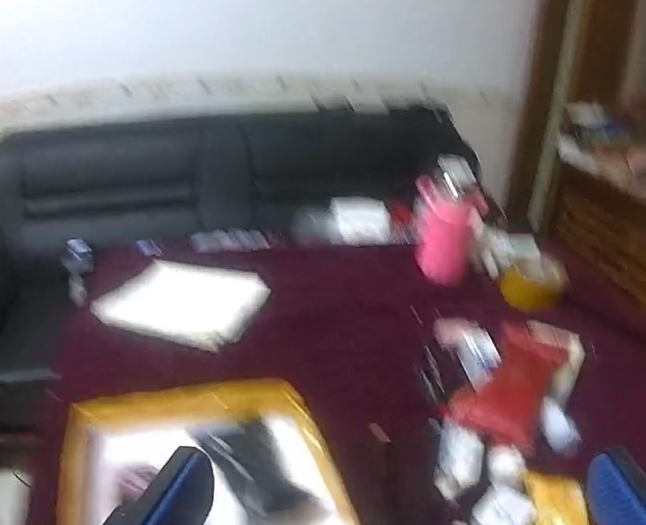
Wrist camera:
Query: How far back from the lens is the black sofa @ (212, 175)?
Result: about 1579 mm
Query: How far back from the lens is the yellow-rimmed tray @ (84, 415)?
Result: about 416 mm
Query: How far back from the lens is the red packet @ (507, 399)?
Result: about 452 mm
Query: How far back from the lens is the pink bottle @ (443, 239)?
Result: about 757 mm
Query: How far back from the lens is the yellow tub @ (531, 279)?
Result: about 747 mm
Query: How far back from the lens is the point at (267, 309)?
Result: about 688 mm
